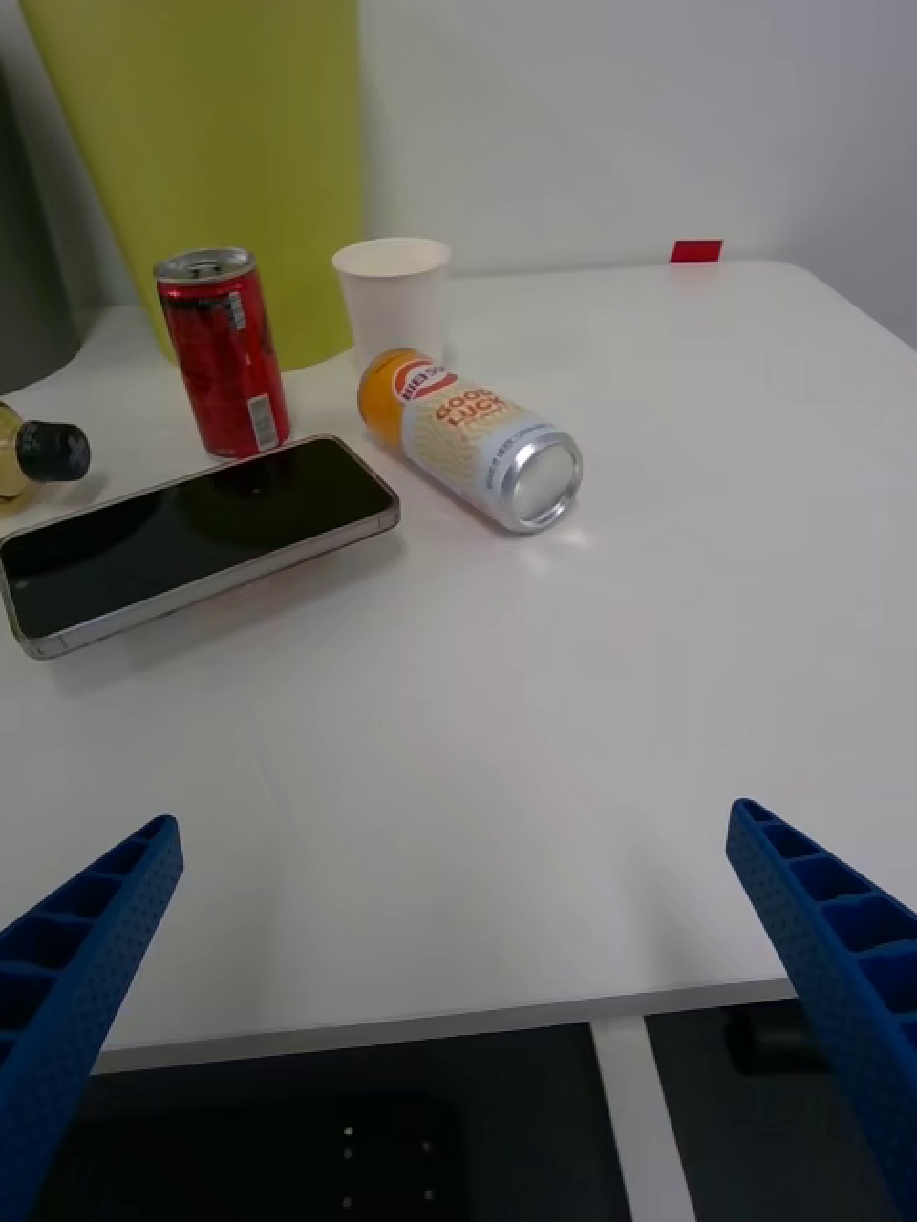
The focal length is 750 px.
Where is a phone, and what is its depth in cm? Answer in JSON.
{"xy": [58, 587], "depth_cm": 30.5}
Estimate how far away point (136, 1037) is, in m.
0.21
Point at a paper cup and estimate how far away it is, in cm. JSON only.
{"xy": [386, 294], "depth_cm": 43.3}
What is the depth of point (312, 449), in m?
0.37
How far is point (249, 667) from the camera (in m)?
0.31
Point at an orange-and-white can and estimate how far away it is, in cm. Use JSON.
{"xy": [511, 464], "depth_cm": 33.9}
